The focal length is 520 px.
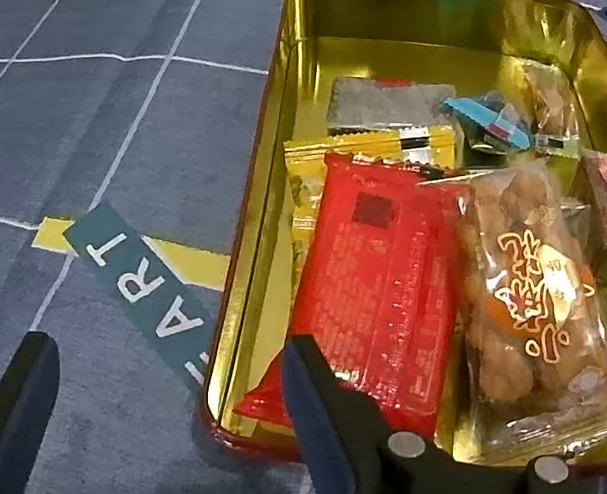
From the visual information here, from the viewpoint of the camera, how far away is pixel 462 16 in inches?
10.59

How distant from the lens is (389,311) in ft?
0.54

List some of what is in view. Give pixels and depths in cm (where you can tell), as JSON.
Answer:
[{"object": "tablecloth", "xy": [10, 147], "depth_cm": 25.7}, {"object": "red packet", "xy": [379, 289], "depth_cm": 16.7}, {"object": "clear bag", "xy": [538, 298]}]

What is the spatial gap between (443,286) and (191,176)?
0.13 meters

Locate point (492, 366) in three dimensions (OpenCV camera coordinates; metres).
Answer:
(0.059, 0.036, 0.147)

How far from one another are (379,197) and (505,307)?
0.06 meters

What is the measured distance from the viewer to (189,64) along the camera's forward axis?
0.934 ft

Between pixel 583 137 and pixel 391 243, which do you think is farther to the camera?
pixel 583 137

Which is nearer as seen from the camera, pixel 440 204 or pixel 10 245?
pixel 440 204

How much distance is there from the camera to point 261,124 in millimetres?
196

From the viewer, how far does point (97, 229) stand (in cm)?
22.7

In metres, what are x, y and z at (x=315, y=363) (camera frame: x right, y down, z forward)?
(0.003, 0.024, 0.104)

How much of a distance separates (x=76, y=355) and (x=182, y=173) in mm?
101

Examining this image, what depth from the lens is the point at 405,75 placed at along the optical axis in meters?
0.28

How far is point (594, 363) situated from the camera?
0.14 metres

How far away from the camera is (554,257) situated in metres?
0.15

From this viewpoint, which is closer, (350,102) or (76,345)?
(76,345)

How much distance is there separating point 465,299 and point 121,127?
197mm
